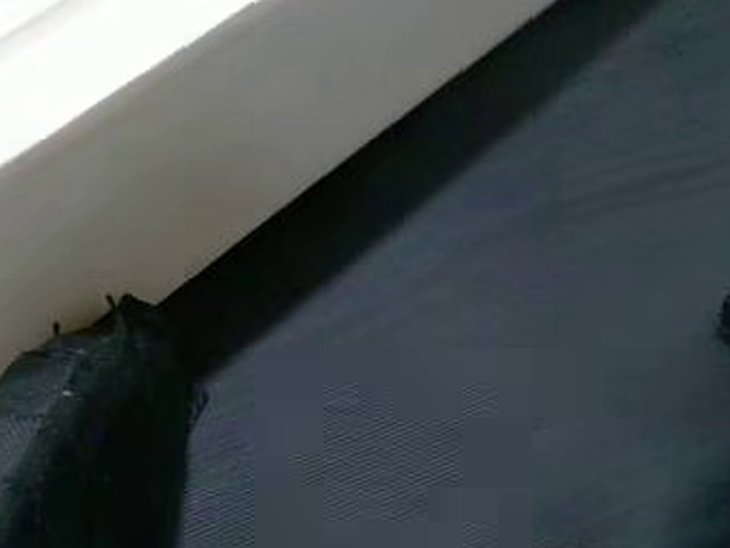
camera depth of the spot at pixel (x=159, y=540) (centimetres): 9.1
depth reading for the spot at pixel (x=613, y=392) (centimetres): 10.5
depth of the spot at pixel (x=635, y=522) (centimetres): 9.9
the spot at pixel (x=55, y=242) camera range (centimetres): 8.5
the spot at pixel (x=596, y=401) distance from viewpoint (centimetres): 10.5
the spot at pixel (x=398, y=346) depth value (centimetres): 11.1
